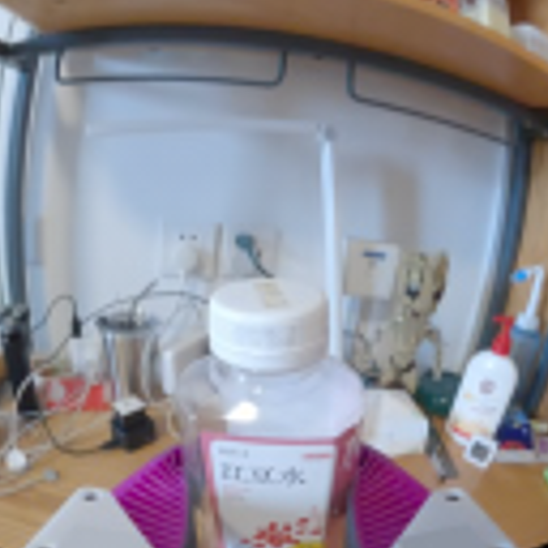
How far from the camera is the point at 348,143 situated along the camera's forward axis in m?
0.543

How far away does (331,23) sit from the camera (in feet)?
1.095

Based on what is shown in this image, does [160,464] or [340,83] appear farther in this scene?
[340,83]

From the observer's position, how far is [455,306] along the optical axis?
25.09 inches

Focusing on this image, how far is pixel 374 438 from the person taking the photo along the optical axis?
1.387 feet

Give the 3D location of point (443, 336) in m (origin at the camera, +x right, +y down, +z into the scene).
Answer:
(0.319, 0.114, 0.648)

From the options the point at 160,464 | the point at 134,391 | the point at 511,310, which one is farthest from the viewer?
the point at 511,310

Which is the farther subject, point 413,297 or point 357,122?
point 357,122

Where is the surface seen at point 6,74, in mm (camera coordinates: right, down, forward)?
(-437, -336, 425)

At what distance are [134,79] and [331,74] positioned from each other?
0.295 meters

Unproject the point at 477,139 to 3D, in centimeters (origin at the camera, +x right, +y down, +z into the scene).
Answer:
(36.0, -24.2, 56.1)

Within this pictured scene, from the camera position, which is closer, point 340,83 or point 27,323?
point 27,323

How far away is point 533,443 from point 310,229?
47.5 centimetres

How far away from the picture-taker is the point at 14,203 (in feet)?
1.499

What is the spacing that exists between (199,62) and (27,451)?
0.572m

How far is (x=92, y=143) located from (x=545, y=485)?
82.1 cm

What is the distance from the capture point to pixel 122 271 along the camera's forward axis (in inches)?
21.54

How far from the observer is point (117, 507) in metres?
0.086

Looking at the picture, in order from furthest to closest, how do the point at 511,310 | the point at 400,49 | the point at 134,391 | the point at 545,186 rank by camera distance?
1. the point at 511,310
2. the point at 545,186
3. the point at 134,391
4. the point at 400,49

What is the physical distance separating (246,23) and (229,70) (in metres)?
0.144

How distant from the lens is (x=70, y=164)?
497 mm

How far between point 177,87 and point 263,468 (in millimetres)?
534

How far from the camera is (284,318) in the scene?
96 mm
